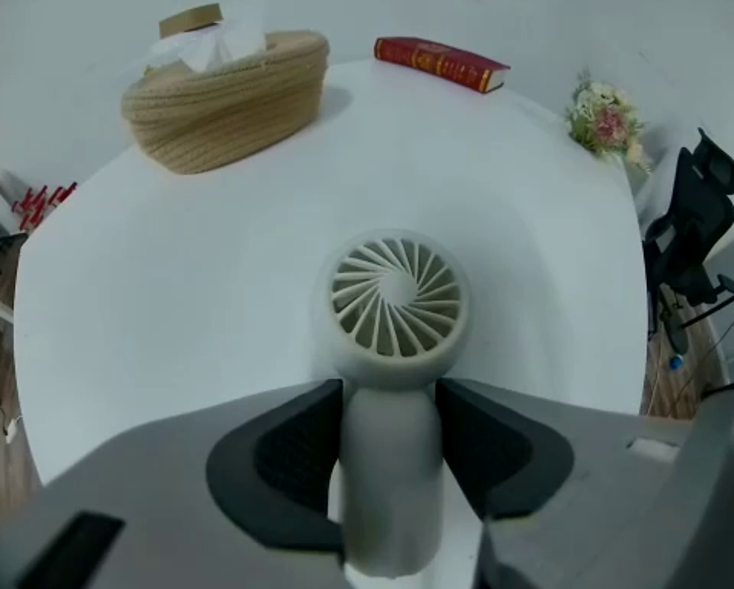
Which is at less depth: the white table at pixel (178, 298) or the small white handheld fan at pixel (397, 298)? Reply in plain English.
the small white handheld fan
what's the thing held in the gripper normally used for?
blowing air to cool someone
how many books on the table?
just one
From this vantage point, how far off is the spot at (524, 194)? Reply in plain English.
Around 20.0cm.
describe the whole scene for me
A gripper with black fingertips is holding a small white fan over a white table. A woven basket with tissue sticking out, a red book and a bunch of flowers are near the far edge. A black office chair stands on the wood floor to the right, and there are some red items off to the left.
